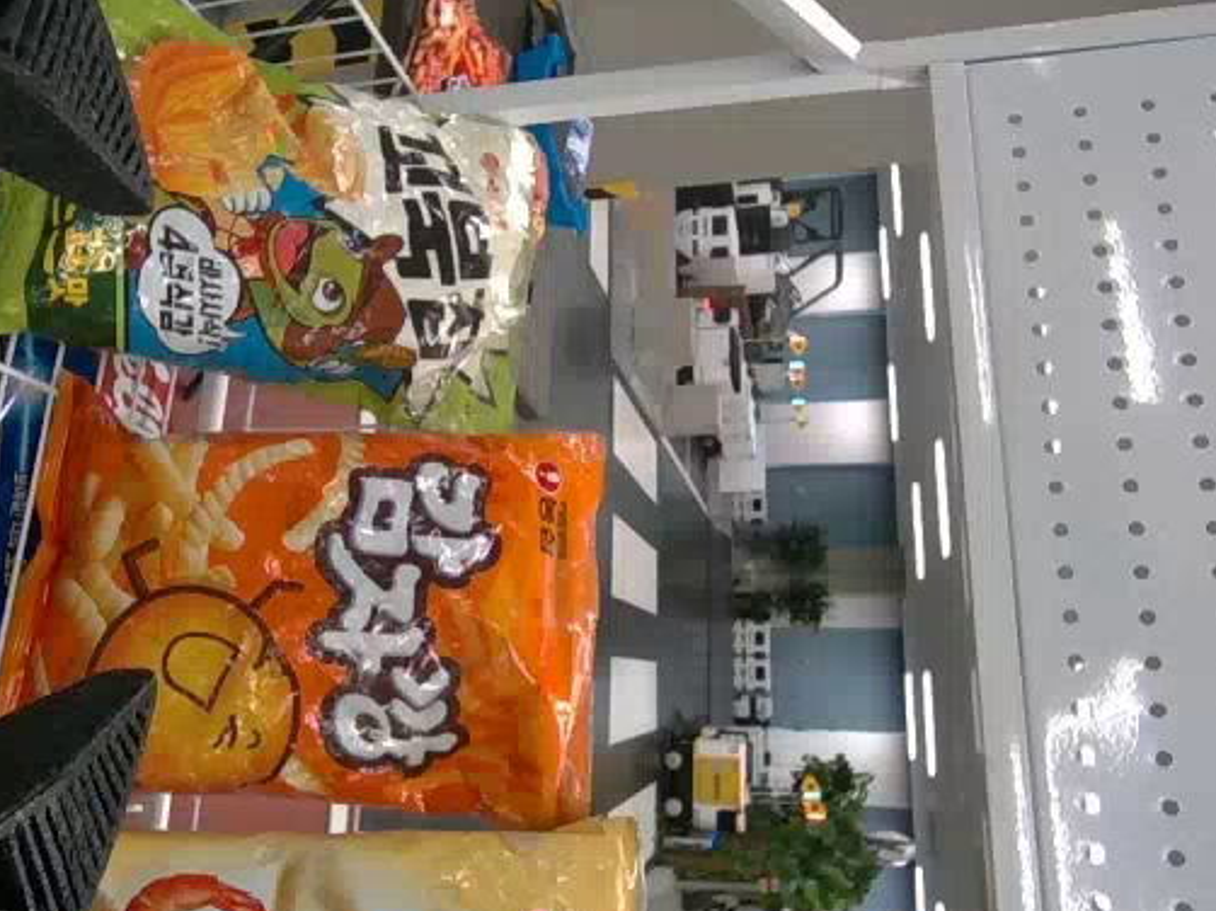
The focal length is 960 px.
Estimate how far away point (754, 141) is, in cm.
229.7
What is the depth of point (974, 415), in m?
0.370
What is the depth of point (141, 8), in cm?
36.9
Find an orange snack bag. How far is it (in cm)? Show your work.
Position in the image: (359, 614)
Opposite edges: (28, 574), (591, 636)
Apparent size = sqrt((591 - 28)^2 + (636 - 574)^2) = 566 px
Real size: about 21.7 cm
Distance = focal length * real size / apparent size = 960 * 21.7 / 566 = 36.8 cm
